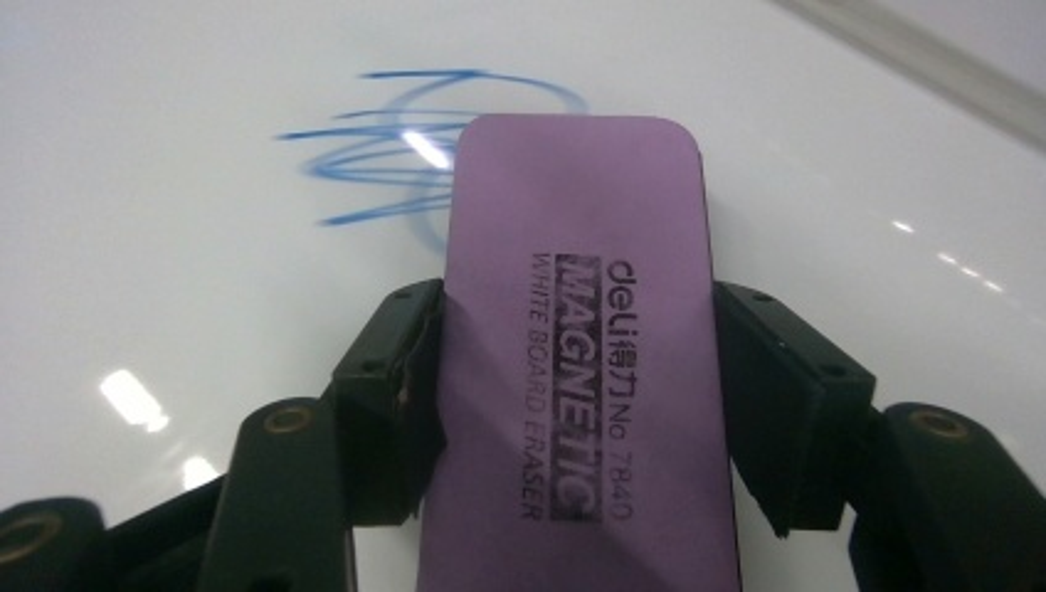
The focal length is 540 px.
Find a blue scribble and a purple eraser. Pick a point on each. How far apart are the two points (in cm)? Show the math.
Blue scribble: pixel (371, 159), depth ≈ 14.1 cm
Purple eraser: pixel (578, 501), depth ≈ 7.7 cm
Gap across the image ≈ 8.1 cm
Depth gap = 14.1 - 7.7 = 6.4 cm
Total distance = sqrt(gap across the image^2 + depth gap^2) = sqrt(8.1^2 + 6.4^2) = 10.3 cm
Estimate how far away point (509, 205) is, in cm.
9.1
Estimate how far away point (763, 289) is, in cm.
13.0
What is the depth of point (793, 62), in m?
0.15
